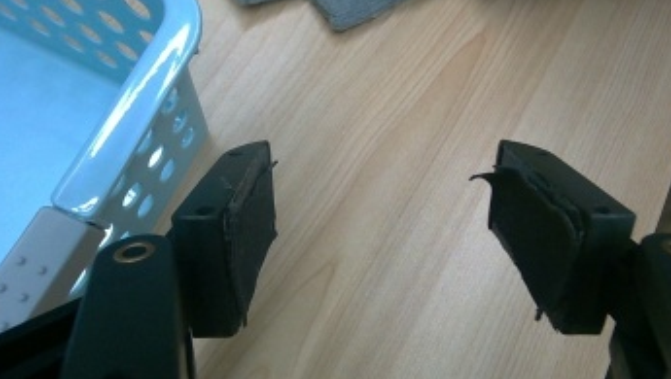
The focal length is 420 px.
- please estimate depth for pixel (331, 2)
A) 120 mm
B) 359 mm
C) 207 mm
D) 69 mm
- C) 207 mm
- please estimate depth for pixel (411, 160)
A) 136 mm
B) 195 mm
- B) 195 mm
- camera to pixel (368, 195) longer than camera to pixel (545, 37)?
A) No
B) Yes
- A) No
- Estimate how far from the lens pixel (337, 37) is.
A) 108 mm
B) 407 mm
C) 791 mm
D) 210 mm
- D) 210 mm
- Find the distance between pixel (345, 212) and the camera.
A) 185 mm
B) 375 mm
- A) 185 mm
